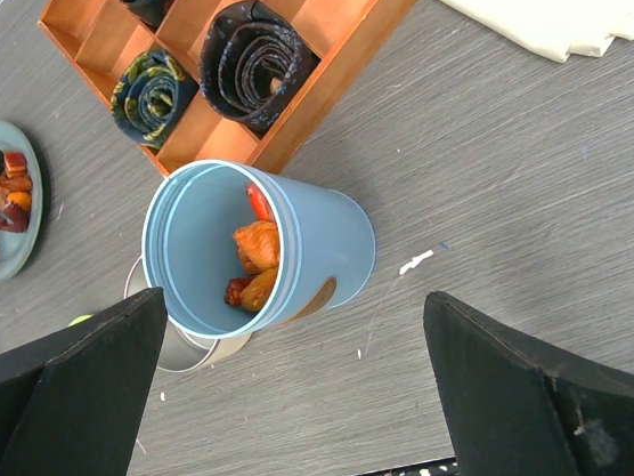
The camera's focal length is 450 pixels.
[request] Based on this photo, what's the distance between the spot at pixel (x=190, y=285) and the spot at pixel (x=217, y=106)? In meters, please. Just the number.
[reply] 0.153
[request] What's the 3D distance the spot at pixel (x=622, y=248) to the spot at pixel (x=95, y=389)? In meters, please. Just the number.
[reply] 0.328
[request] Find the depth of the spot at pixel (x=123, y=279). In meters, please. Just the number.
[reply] 0.501
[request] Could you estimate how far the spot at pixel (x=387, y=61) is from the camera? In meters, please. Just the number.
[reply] 0.375
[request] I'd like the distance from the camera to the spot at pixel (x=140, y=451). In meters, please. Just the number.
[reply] 0.487
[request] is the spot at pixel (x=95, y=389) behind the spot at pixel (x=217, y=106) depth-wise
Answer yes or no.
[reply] No.
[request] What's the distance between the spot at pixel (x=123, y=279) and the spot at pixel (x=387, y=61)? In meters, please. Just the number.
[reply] 0.362
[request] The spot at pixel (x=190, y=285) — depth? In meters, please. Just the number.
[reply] 0.302
